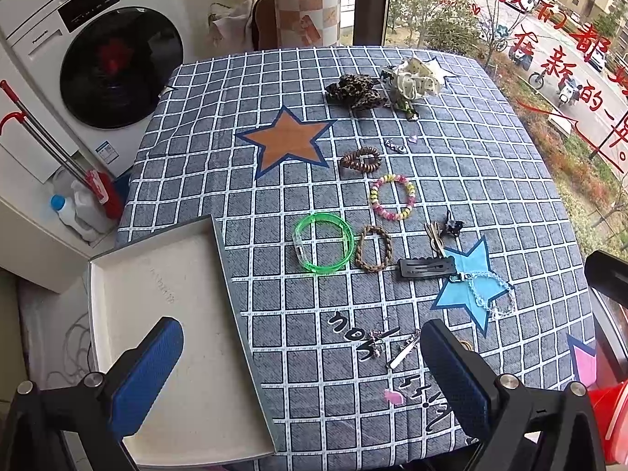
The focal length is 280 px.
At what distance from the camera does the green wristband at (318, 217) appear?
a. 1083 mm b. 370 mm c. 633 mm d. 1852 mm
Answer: b
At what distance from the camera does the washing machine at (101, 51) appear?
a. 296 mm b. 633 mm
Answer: b
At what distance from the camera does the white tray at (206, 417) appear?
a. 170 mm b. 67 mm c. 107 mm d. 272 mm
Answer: d
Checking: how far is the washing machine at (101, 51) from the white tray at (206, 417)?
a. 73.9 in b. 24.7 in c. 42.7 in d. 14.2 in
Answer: c
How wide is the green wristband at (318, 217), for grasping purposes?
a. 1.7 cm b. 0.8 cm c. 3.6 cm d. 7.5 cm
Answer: d
